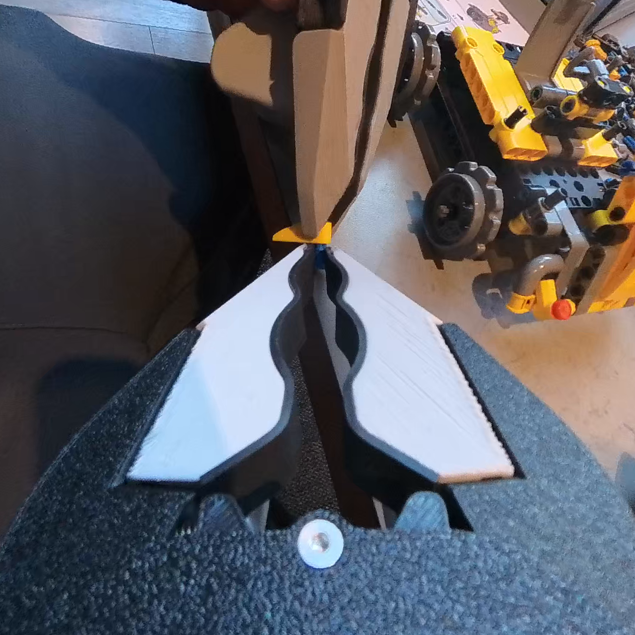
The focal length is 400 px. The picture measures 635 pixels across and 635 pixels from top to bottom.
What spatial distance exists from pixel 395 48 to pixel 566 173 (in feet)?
0.321

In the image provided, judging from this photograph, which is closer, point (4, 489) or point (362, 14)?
point (362, 14)

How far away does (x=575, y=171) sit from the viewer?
0.180 metres

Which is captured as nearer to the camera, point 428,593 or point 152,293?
point 428,593

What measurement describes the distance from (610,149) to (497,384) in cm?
17.3

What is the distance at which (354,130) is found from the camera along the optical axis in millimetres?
128

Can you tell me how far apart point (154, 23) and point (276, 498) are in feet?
4.240

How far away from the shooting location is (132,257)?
241 millimetres

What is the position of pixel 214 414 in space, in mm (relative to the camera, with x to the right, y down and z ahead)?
(-19, 18, 76)

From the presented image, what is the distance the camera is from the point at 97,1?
98.1cm

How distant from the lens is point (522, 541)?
0.057 meters

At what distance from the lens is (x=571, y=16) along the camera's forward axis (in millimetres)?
159

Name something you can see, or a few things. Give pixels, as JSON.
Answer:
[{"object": "small blue pin", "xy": [319, 262]}]

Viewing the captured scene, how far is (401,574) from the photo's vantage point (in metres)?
0.051

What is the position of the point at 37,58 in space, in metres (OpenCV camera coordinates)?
(-0.181, -0.169, 0.248)

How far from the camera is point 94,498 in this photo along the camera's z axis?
0.207 ft

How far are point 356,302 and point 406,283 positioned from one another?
68 millimetres

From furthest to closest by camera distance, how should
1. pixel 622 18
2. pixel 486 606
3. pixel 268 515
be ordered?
1. pixel 622 18
2. pixel 268 515
3. pixel 486 606
